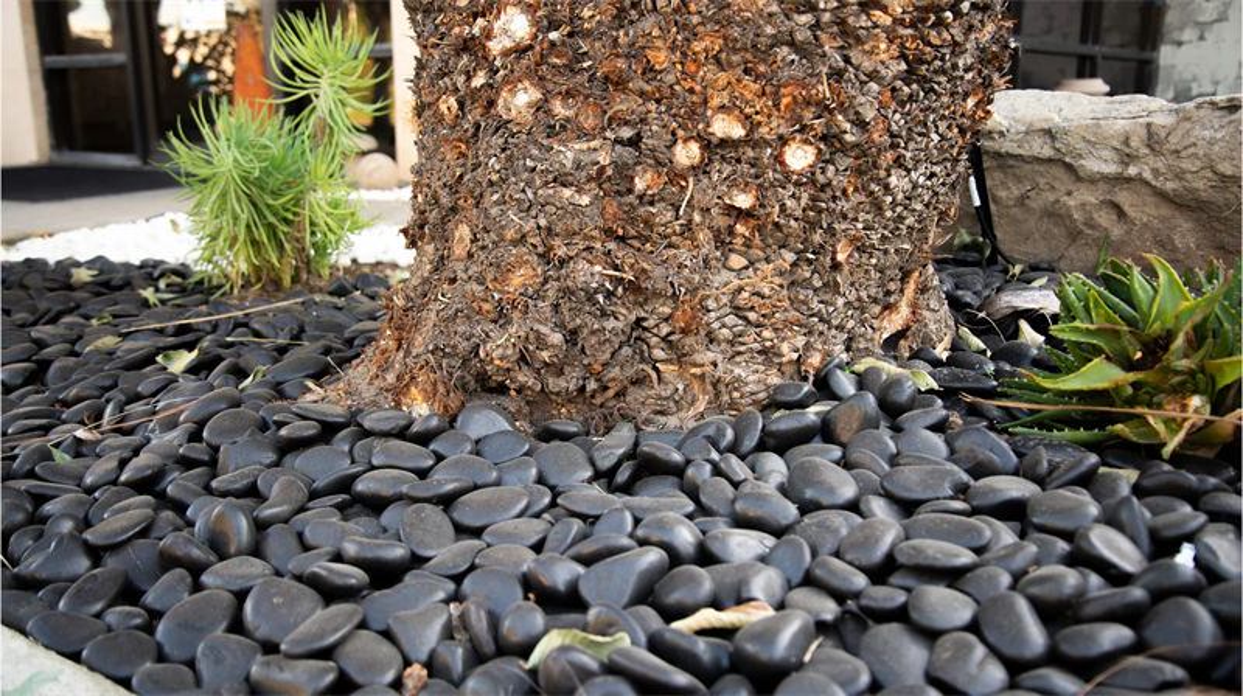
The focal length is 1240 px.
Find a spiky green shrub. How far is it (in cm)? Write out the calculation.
Location: (280, 160)
Edge pixels: (227, 285), (339, 24)
Apparent size = √((339 − 227)² + (285 − 24)²) = 284 px
Actual size ≈ 52.5 cm
Distance from the camera = focal length × actual size ÷ apparent size = 1240 × 52.5 ÷ 284 = 229.2 cm
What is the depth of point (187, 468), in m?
1.308
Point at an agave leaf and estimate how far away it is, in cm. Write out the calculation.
Location: (1086, 378)
Edge pixels: (1023, 373), (1141, 373)
Apparent size = 1141 − 1023 = 118 px
Actual size ≈ 11.1 cm
Distance from the camera = focal length × actual size ÷ apparent size = 1240 × 11.1 ÷ 118 = 116.6 cm
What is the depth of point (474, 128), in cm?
132.5
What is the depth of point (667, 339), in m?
1.302
